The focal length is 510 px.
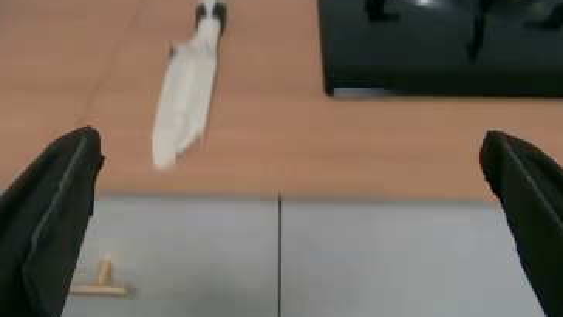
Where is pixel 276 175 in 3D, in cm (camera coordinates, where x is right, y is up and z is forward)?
(-0.4, -1.2, 37.3)

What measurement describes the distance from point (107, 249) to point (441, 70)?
0.35 metres

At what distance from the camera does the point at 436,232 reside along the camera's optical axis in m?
0.41

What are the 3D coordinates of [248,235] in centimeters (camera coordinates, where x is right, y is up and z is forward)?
(-2.9, -6.6, 42.7)

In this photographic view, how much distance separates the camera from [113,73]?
456 mm

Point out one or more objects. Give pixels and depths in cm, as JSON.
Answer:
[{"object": "knife", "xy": [186, 96], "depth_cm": 41.1}]

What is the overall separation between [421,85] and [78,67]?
0.32m

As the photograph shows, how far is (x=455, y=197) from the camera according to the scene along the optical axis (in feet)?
1.21

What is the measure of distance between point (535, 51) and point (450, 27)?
0.09m

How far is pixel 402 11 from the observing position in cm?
55.1

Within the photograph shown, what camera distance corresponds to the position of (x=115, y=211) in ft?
1.34

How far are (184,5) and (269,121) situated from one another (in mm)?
233

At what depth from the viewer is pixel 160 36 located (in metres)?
0.51

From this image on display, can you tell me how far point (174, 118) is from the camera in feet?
1.29

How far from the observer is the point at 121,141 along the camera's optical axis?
1.269 feet
